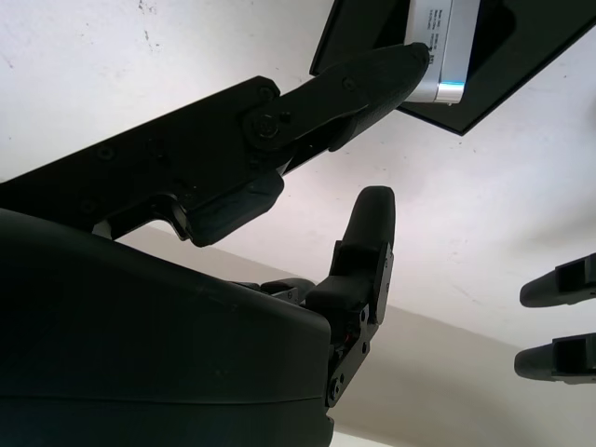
Of point (465, 233) and point (145, 40), the one nearer the lens is point (145, 40).
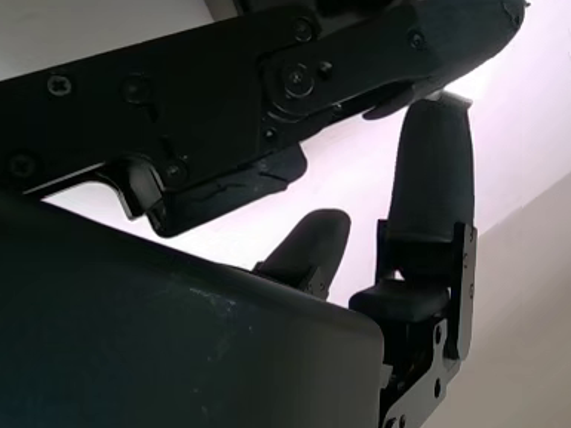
Of point (502, 187) and point (21, 271), the one nearer the lens is point (21, 271).
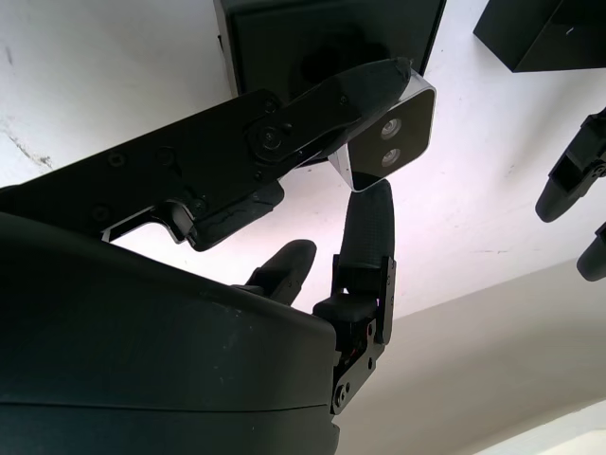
Of point (326, 21) and point (466, 52), the one nearer the lens is point (326, 21).
